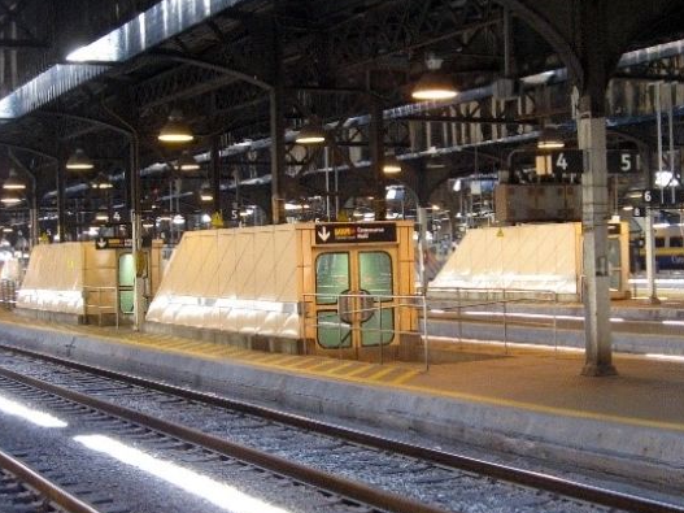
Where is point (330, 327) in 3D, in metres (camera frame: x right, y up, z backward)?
(-0.22, -1.36, -22.17)

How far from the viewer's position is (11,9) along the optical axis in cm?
2107

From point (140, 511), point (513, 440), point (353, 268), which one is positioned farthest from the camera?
point (353, 268)

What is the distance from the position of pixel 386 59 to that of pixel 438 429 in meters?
11.2

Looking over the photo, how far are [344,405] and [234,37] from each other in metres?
9.60

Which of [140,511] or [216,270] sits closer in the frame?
[140,511]

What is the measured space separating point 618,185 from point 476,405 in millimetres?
29818

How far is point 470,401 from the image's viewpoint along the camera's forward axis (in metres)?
14.3

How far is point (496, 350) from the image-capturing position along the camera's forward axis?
2402 centimetres

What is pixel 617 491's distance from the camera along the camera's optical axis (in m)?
10.5

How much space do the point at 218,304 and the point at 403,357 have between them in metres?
5.18

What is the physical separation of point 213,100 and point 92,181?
13389mm

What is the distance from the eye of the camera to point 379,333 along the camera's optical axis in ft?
72.7

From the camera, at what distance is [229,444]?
44.2ft

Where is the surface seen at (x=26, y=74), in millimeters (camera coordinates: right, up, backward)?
(-5935, 3426, -22280)

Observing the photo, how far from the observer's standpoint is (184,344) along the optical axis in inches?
1007

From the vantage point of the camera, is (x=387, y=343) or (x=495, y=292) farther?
(x=495, y=292)

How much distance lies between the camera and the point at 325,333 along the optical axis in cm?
2214

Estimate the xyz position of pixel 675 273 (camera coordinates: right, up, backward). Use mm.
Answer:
(15592, -790, -53687)

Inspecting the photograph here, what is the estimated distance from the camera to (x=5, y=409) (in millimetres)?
18939

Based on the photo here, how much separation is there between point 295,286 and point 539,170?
725cm

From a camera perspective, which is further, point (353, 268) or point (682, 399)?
point (353, 268)

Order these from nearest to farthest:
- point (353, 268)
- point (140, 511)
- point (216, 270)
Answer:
point (140, 511) → point (353, 268) → point (216, 270)
